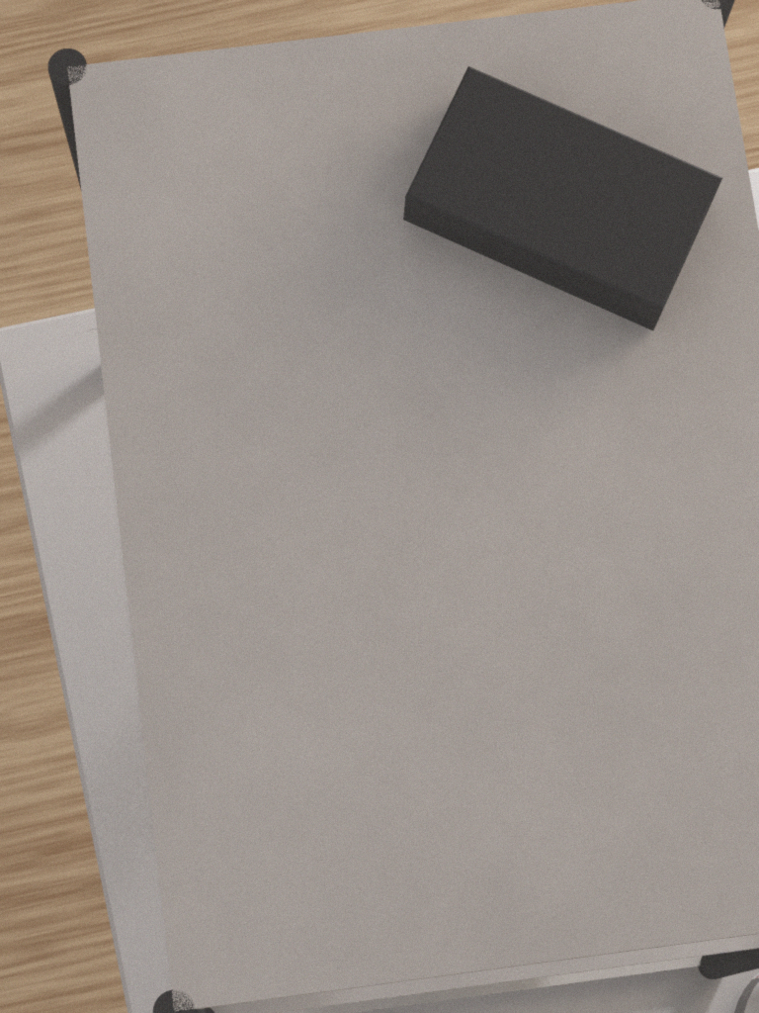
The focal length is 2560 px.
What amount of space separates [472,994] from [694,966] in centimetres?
9.2

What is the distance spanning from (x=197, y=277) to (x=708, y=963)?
398 millimetres

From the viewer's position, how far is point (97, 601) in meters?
1.076

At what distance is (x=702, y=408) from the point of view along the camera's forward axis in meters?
0.768

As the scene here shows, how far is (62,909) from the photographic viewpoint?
1.978m

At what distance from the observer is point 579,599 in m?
0.754

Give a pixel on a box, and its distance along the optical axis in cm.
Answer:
[560, 198], 75.7 cm

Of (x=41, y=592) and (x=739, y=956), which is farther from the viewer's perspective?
(x=41, y=592)

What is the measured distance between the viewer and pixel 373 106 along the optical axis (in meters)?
0.786

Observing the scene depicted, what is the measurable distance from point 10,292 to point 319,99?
1.329 metres

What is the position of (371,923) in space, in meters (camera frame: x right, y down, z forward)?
(-0.002, 0.119, 0.733)

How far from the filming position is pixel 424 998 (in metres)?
1.035

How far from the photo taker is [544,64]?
79.1 cm

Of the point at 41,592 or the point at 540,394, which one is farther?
the point at 41,592

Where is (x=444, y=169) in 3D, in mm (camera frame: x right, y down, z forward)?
(19, -100, 758)

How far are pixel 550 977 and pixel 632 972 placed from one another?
1.30 inches

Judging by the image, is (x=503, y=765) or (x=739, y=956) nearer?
(x=503, y=765)

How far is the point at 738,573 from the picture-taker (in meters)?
0.757
